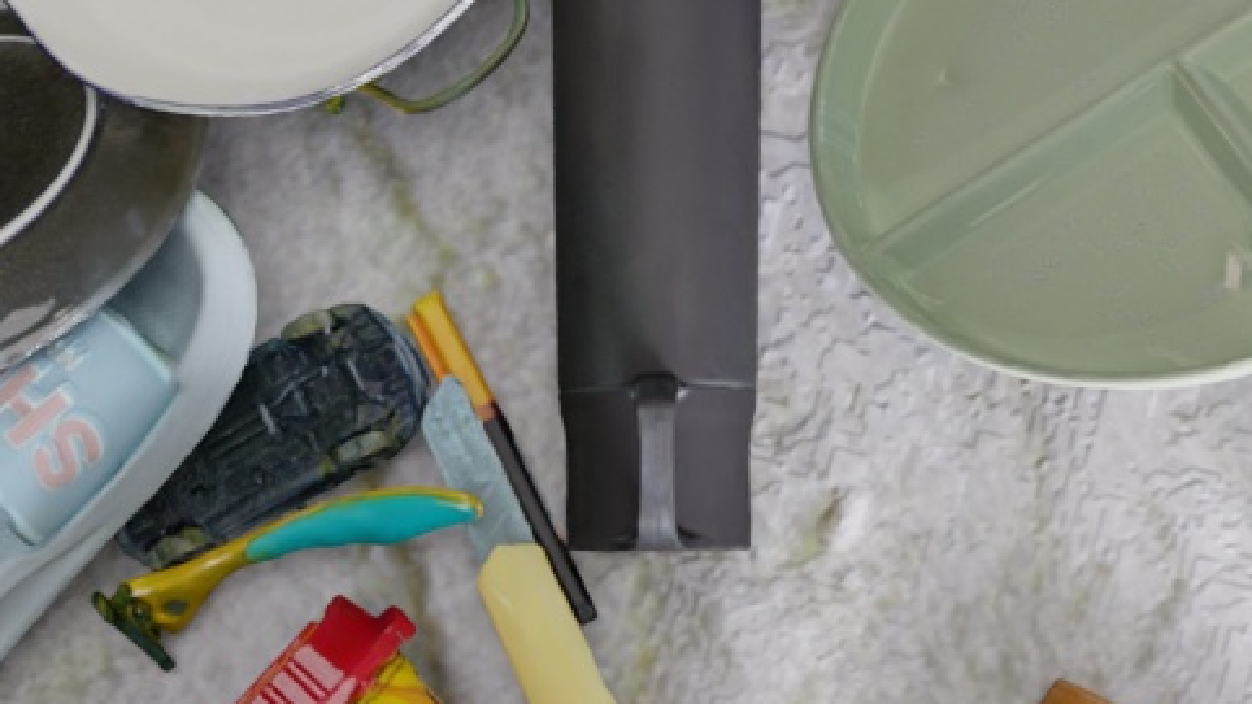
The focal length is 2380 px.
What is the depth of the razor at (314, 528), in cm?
78.2
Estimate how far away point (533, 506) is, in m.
0.790
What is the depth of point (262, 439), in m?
0.785
